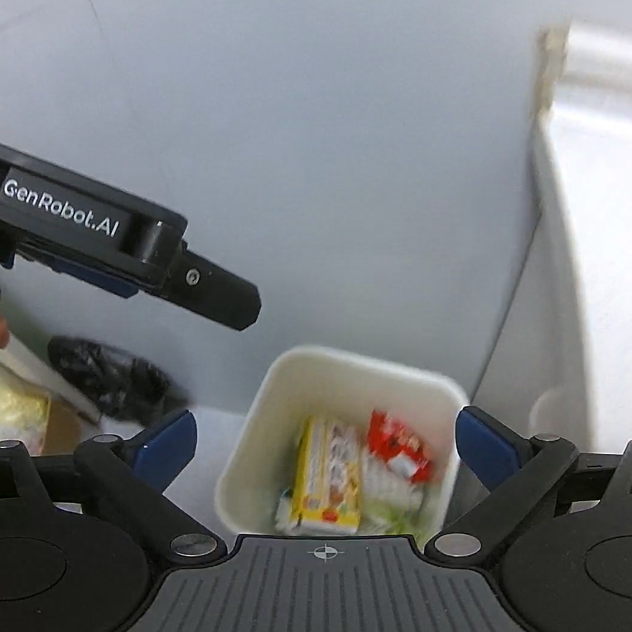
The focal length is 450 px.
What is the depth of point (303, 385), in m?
0.472
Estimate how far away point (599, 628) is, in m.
0.036
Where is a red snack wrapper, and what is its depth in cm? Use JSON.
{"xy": [391, 439], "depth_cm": 48.4}
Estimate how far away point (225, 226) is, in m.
0.422
